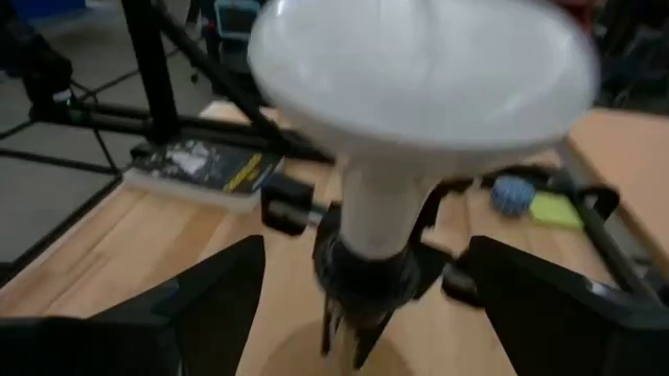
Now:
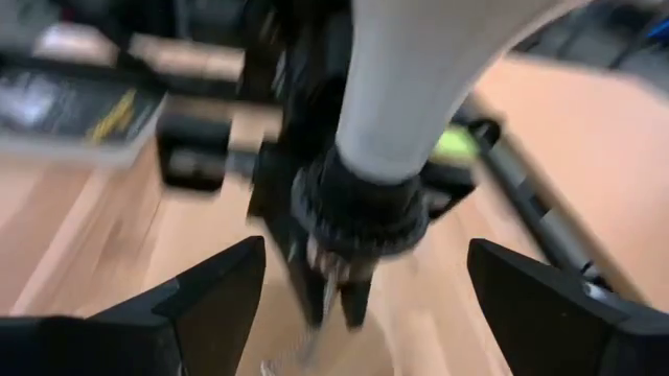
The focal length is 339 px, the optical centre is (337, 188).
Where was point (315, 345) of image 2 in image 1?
out of view
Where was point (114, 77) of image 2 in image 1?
[247, 144]
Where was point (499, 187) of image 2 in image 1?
[607, 265]
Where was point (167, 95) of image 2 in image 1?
[284, 158]
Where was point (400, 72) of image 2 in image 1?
moved
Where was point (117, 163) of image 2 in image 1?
[242, 210]
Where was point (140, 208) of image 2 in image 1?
hidden
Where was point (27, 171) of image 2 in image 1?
[183, 212]
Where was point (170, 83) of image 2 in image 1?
[288, 146]
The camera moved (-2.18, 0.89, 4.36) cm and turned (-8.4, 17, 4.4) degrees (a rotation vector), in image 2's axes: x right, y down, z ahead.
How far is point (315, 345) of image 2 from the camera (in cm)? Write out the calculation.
In image 1: out of view, so can't triangulate
Estimated depth ≈ 28.4 cm
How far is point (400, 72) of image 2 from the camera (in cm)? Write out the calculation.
In image 1: it moved, so can't triangulate
Estimated depth ≈ 8.7 cm
